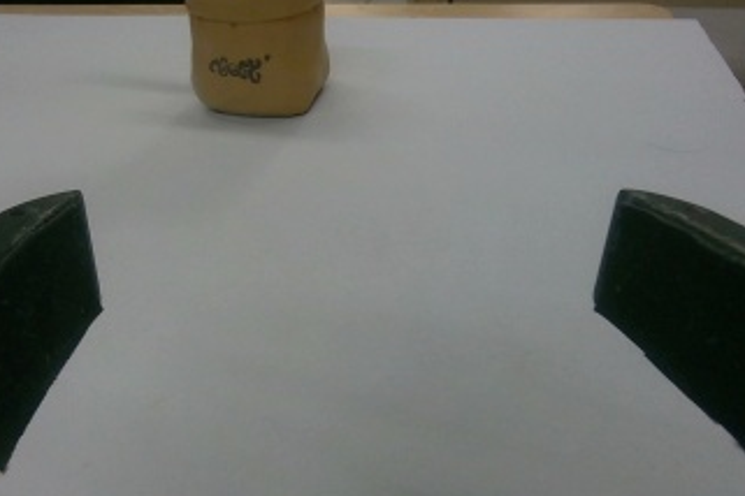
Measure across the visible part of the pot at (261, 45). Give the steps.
Actual size ≈ 7.6 cm
Edge pixels: (191, 40), (323, 32)
Apparent size = √((323 − 191)² + (40 − 32)²) = 132 px
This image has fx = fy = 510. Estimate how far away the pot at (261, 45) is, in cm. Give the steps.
Depth = focal length × actual size ÷ apparent size = 510 × 7.6 ÷ 132 = 29.4 cm
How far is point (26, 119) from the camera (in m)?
0.342
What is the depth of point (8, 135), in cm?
32.6
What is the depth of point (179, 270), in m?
0.210
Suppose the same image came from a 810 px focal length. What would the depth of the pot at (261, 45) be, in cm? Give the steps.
Depth = focal length × actual size ÷ apparent size = 810 × 7.6 ÷ 132 = 46.6 cm
